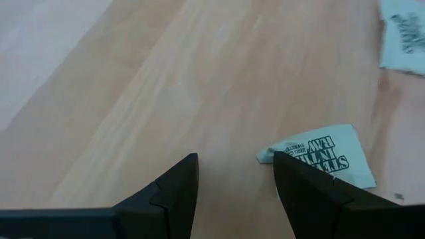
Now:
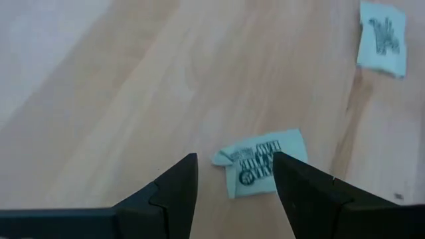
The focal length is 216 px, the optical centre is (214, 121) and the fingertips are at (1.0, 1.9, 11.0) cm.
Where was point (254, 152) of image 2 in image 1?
[306, 148]
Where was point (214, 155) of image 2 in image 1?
[262, 153]
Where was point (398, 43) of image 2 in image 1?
out of view
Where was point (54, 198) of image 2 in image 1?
[56, 201]
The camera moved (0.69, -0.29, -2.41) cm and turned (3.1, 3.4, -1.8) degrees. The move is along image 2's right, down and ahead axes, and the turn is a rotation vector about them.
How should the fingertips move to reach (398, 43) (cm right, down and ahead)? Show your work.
Match in image 1: out of view, so can't triangulate
Depth by eye ≈ 16.0 cm
Right of the camera ≈ 13.8 cm
Down from the camera ≈ -5.9 cm
From the fingertips = (right, down, depth) - fingertips = (13.8, -5.9, 16.0) - (1.0, 1.9, 11.0) = (12.8, -7.8, 5.0) cm
Between the fingers? no
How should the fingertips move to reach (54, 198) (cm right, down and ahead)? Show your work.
Match in image 1: (56, 201)
Lens distortion: small
With the camera's turn undone = (56, 201) rotated by (-3.1, -3.4, 1.8) degrees = (29, 213)
Parallax in x = 29 - 54 = -25 px
Pixels from centre = 29 - 214 = -185 px
Depth = (focal length * move right - pixels from centre * move ahead) / parallax = (216 * 0.69 - (-185) * (-2.41)) / (-25) = (149.04 - 445.85) / (-25) = -296.81 / (-25) = 11.9 cm
Right of the camera = (x - centre x) * depth / focal length = (54 - 214) * 11.9 / 216 = -8.8 cm
Down from the camera = (y - centre y) * depth / focal length = (198 - 121) * 11.9 / 216 = 4.2 cm
From the fingertips = (right, down, depth) - fingertips = (-8.8, 4.2, 11.9) - (1.0, 1.9, 11.0) = (-9.8, 2.3, 0.9) cm
Between the fingers? no
